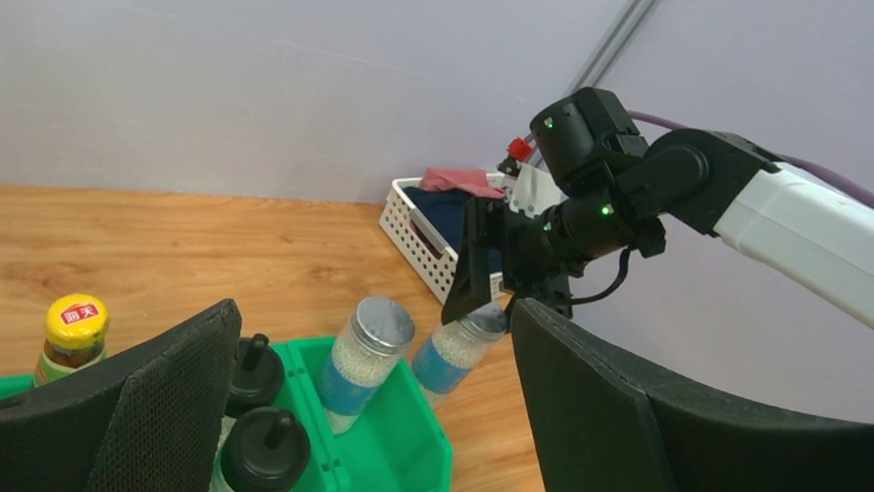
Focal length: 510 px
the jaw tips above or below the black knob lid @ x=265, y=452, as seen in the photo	above
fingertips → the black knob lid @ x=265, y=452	26.0 centimetres
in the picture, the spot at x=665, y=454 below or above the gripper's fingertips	below
